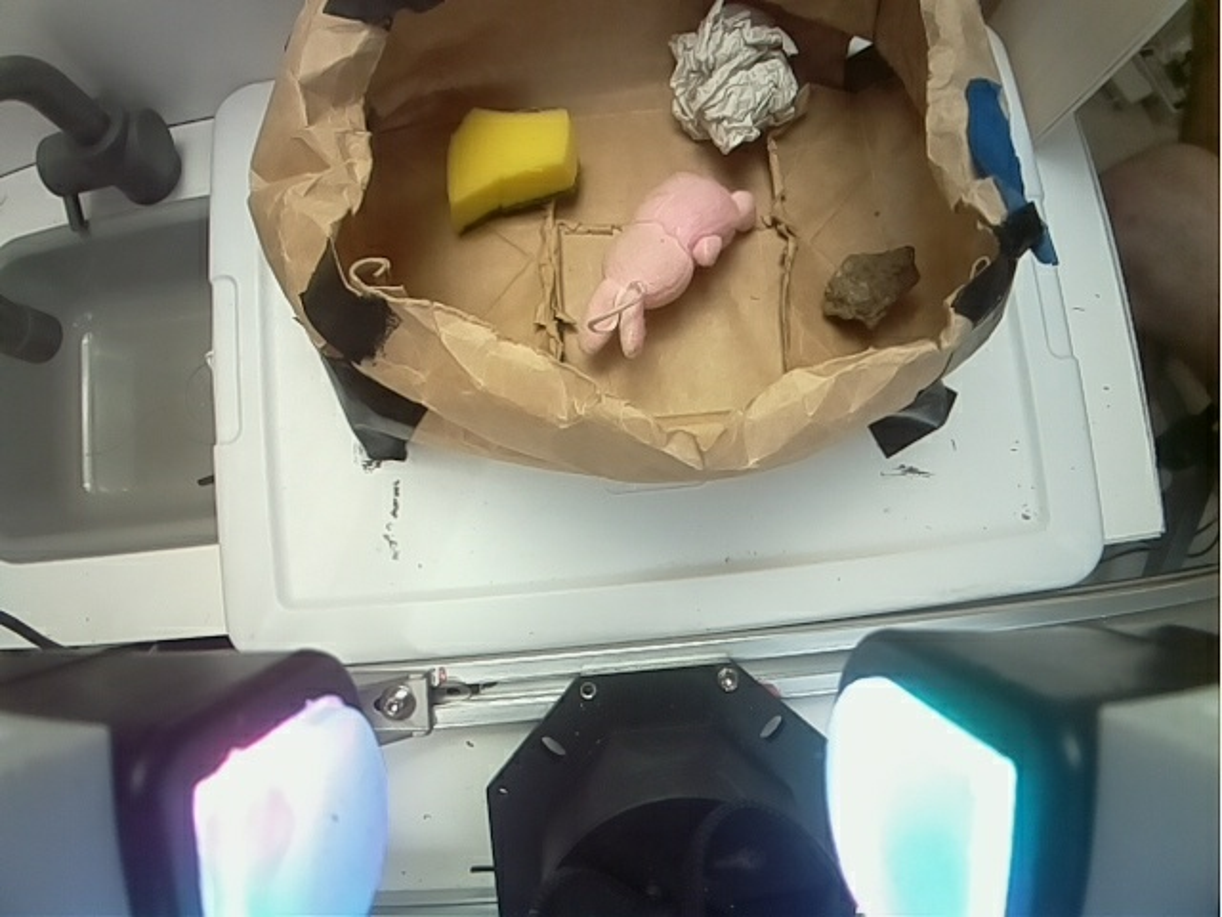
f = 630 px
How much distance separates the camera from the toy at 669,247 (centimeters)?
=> Close to 25.3 cm.
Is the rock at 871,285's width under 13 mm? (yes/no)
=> No.
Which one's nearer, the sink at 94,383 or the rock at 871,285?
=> Should be the rock.
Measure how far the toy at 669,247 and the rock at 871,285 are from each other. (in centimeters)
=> Roughly 9.1 cm.
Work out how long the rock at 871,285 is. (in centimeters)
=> I'd put the rock at 871,285 at 4.3 cm.
